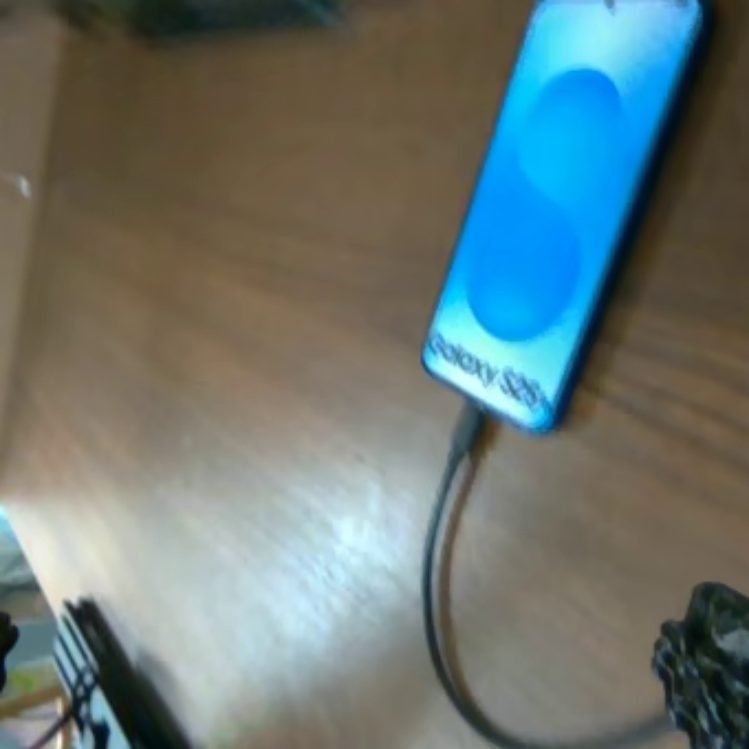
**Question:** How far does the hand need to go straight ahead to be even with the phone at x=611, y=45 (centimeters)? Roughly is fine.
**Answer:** 20 centimeters

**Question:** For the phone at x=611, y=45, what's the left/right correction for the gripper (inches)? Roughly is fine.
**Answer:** 4 inches to the right

